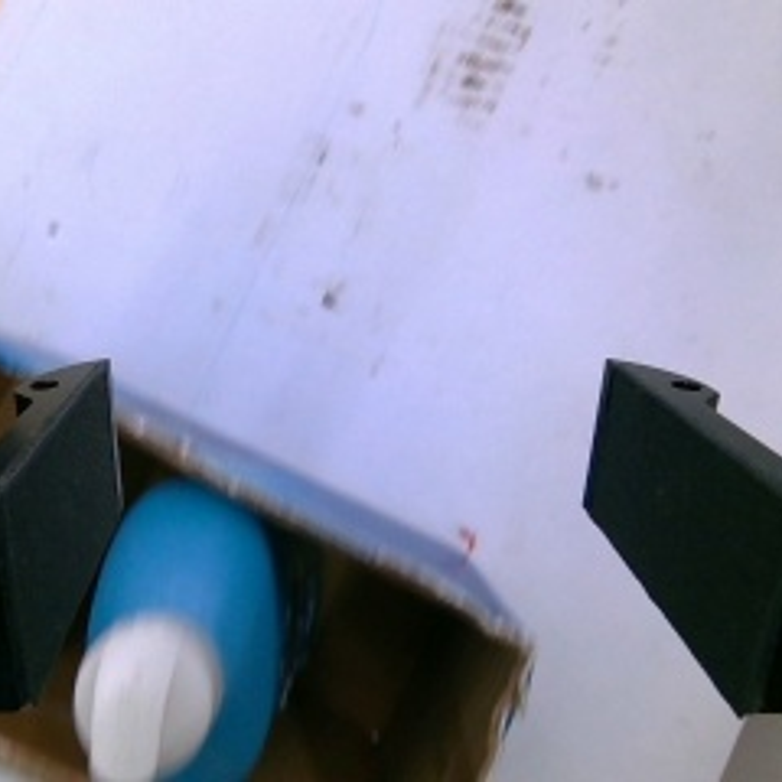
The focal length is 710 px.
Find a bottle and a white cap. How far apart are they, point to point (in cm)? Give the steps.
Bottle: pixel (184, 669), depth ≈ 16.0 cm
White cap: pixel (148, 692), depth ≈ 15.6 cm
Offset in the image plane ≈ 0.8 cm
Depth offset = 16.0 - 15.6 = 0.4 cm
Total distance = sqrt(offset in the image plane^2 + depth offset^2) = sqrt(0.8^2 + 0.4^2) = 0.9 cm
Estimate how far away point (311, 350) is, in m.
0.36
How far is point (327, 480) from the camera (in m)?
0.35
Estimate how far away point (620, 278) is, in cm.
34.5
